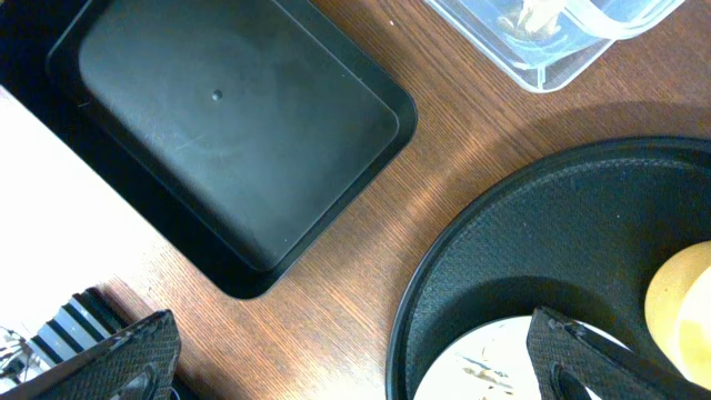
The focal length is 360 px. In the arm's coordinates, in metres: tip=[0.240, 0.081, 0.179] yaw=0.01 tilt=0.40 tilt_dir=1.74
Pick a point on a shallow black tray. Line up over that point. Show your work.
Shallow black tray: pixel (561, 242)
Where the gripper would land: (370, 227)
Offset right in the picture ~ 0.145 m
Offset up in the picture ~ -0.008 m
Picture right, in the arm's axes = (cos(yaw), sin(yaw)) = (cos(0.01), sin(0.01)) = (1.000, 0.010)
Picture up, in the arm's axes = (-sin(yaw), cos(yaw)) = (-0.010, 1.000)
Move = offset right * picture right + offset up * picture up = 0.145 * (1.000, 0.010) + (-0.008) * (-0.010, 1.000) = (0.145, -0.007) m
Goal = tip + move = (0.240, 0.081) + (0.145, -0.007) = (0.385, 0.074) m
Distance to move = sqrt(0.145**2 + (-0.007)**2) = 0.145 m
Lined up before the move (within 0.02 m)? 0.145 >= 0.02, so no
